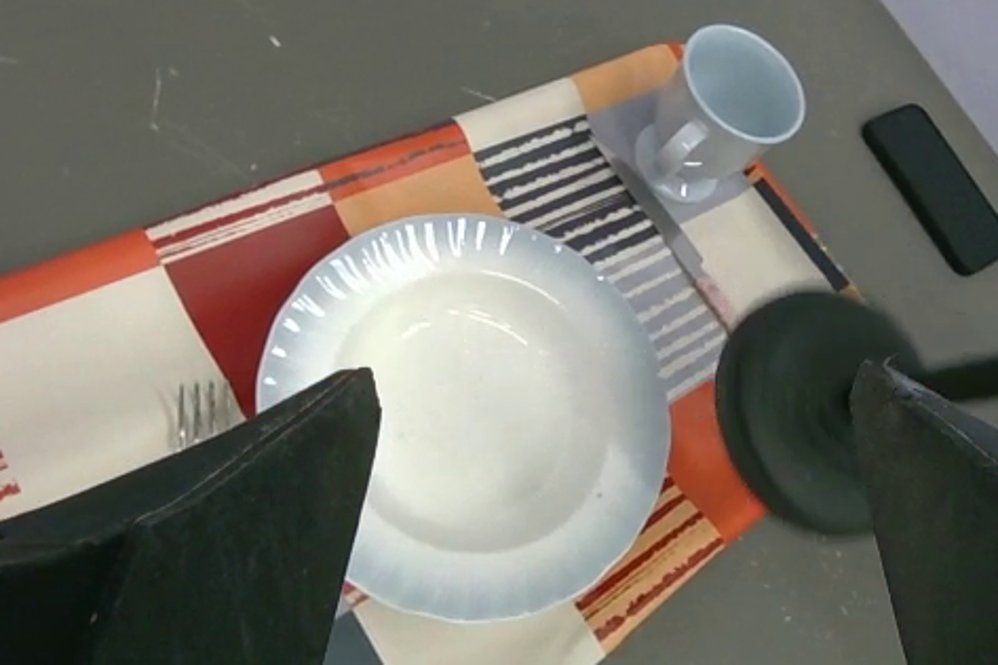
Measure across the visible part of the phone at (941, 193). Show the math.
Real size ~ 15.0 cm
Edge pixels: (886, 113), (990, 264)
Size in the image = sqrt((990 - 886)**2 + (264 - 113)**2) = 183 px
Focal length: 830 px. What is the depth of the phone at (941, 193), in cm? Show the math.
Distance from the camera = focal length * real size / size in the image = 830 * 15.0 / 183 = 68.0 cm
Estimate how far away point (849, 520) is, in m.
0.340
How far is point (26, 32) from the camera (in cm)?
43.6
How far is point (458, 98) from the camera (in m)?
0.531
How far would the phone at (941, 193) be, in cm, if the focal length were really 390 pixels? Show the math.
Distance from the camera = focal length * real size / size in the image = 390 * 15.0 / 183 = 32.0 cm
